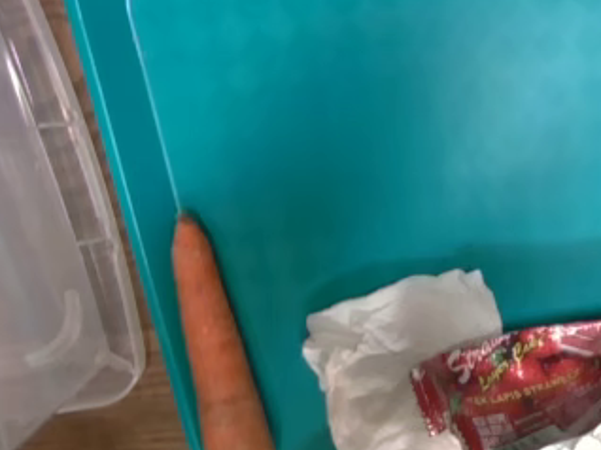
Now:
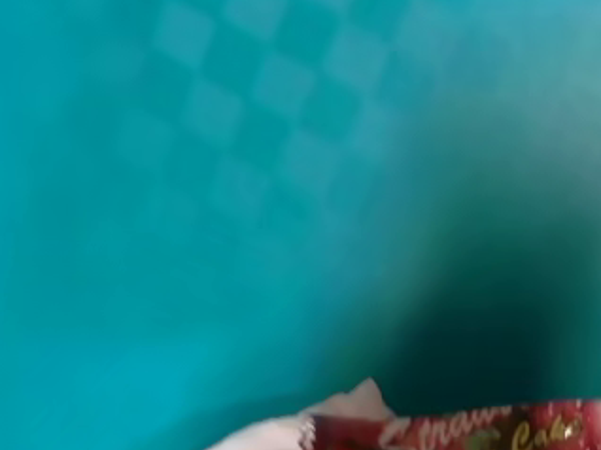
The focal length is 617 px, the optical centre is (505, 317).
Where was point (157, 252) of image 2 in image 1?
[371, 170]
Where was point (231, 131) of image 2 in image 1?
[428, 111]
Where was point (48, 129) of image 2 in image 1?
[318, 87]
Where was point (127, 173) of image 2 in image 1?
[362, 122]
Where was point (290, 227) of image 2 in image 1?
[451, 169]
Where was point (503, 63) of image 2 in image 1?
[580, 105]
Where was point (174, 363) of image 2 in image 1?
[369, 233]
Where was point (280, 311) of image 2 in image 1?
[436, 213]
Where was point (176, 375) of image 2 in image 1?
[369, 240]
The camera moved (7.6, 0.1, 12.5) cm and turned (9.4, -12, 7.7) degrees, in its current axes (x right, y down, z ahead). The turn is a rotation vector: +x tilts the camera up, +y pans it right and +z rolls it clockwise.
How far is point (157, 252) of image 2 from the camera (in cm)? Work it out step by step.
Match in image 1: (371, 170)
Lens distortion: small
With the camera's turn undone = (371, 170) rotated by (-9.4, 12, -7.7) degrees = (493, 286)
Shift in x = 493 - 157 = 336 px
Pixels from centre = 493 - 505 = -12 px
Depth = (focal length * move right - pixels from centre * move ahead) / shift = (617 * 7.6 - (-12) * 12.5) / 336 = (4689.2 - (-150)) / 336 = 4839.2 / 336 = 14.4 cm
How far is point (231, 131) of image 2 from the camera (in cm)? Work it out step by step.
Match in image 1: (428, 111)
Lens distortion: small
With the camera's turn undone = (428, 111) rotated by (-9.4, 12, -7.7) degrees = (539, 223)
Shift in x = 539 - 231 = 308 px
Pixels from centre = 539 - 505 = 34 px
Depth = (focal length * move right - pixels from centre * move ahead) / shift = (617 * 7.6 - 34 * 12.5) / 308 = (4689.2 - 425) / 308 = 4264.2 / 308 = 13.8 cm
